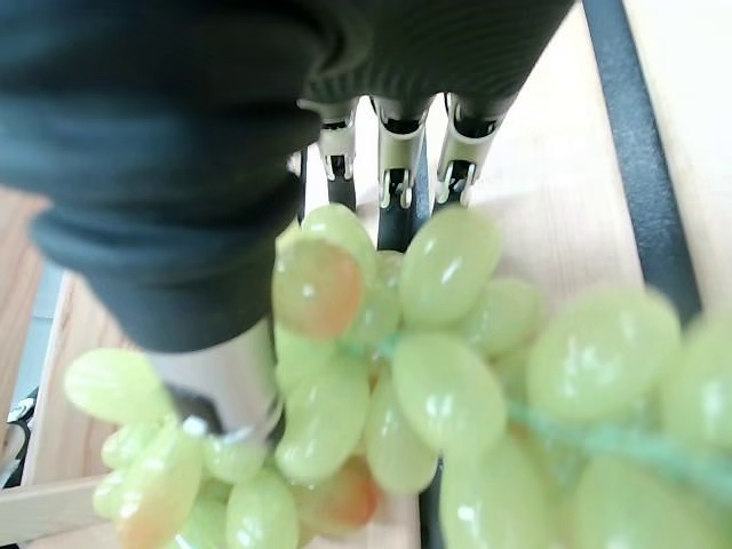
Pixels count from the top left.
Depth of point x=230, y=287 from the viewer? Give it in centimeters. 5.7
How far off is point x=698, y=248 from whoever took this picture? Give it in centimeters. 9.9
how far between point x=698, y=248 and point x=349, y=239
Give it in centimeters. 9.8
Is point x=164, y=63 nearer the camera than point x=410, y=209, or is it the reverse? point x=164, y=63
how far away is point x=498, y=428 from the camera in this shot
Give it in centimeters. 8.5
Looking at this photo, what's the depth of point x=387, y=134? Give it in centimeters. 13.0
